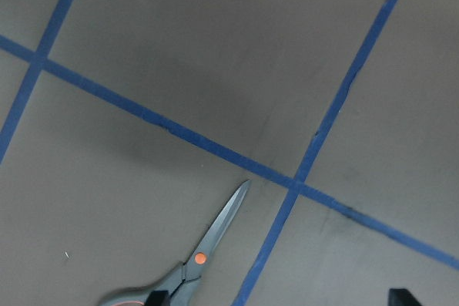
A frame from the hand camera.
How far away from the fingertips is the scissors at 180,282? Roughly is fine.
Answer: 18 centimetres.
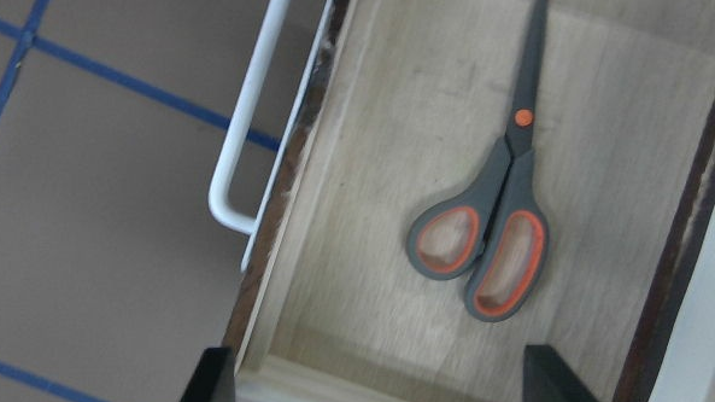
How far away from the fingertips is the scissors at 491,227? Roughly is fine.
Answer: 19 centimetres.
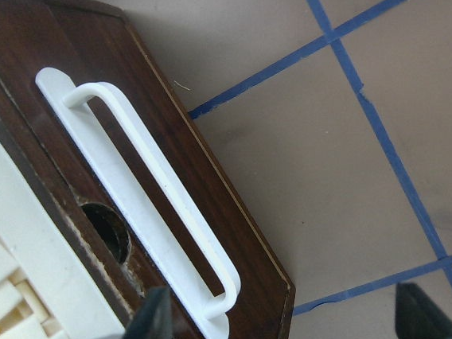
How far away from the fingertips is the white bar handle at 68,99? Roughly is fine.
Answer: 17 centimetres.
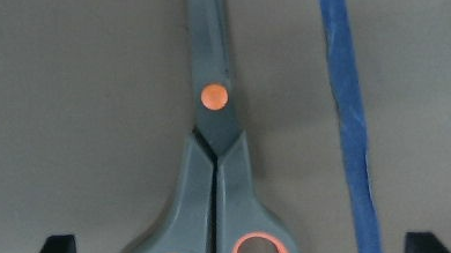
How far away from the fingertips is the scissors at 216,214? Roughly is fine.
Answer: 5 centimetres.
